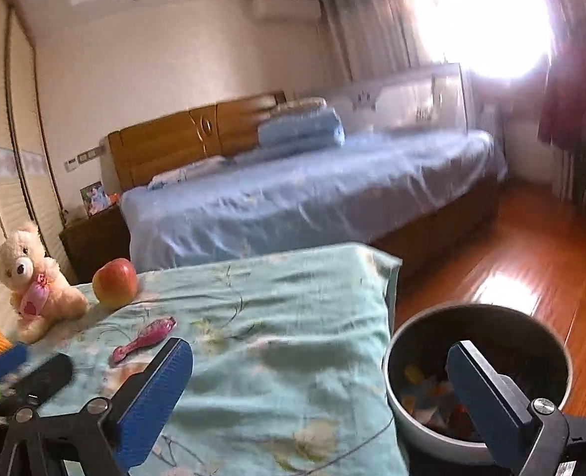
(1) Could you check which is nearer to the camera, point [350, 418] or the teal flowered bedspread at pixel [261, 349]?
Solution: point [350, 418]
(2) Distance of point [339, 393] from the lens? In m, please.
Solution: ~0.226 metres
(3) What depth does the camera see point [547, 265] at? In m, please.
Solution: ~0.993 metres
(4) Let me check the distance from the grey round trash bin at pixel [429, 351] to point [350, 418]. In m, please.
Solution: ~0.170 metres
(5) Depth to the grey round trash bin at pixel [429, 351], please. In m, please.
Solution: ~0.320 metres
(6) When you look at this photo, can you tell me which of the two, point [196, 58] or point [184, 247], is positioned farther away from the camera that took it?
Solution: point [196, 58]
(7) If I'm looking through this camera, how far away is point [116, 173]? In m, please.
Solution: ~2.226 metres
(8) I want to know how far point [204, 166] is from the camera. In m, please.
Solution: ~2.235 metres
